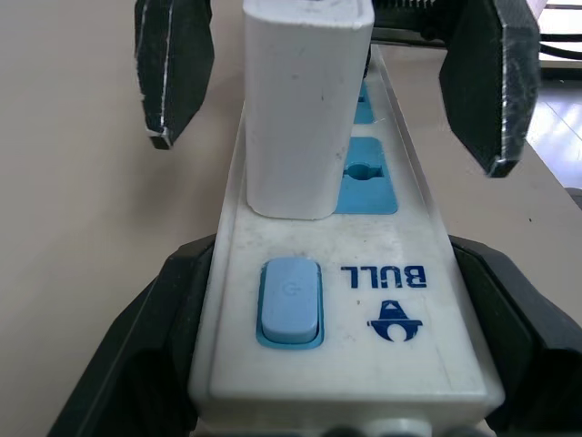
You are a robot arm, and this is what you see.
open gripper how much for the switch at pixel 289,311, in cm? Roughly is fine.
approx. 1 cm
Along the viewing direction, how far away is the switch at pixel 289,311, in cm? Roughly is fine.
approx. 7 cm
